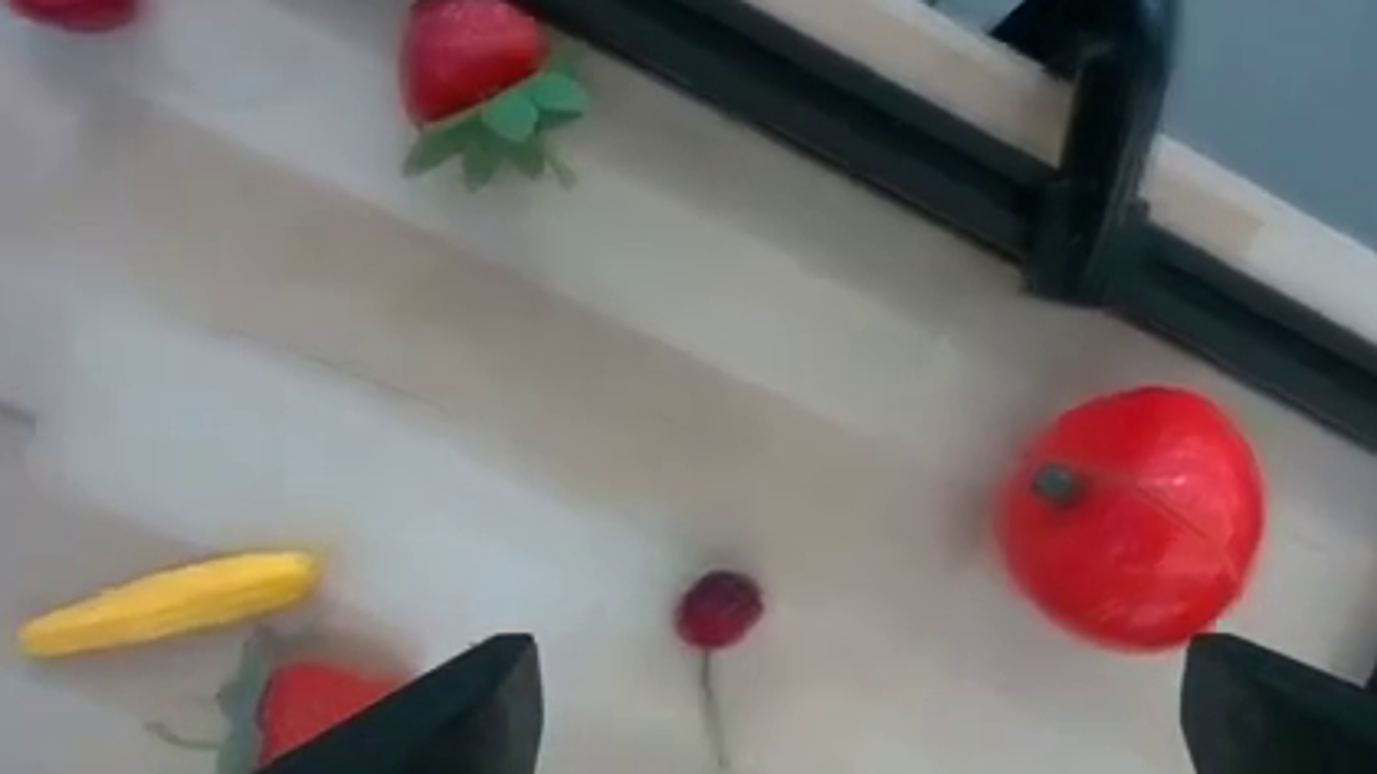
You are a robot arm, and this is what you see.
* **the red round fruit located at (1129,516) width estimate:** 5.6 cm.
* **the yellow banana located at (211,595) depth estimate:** 23.7 cm.
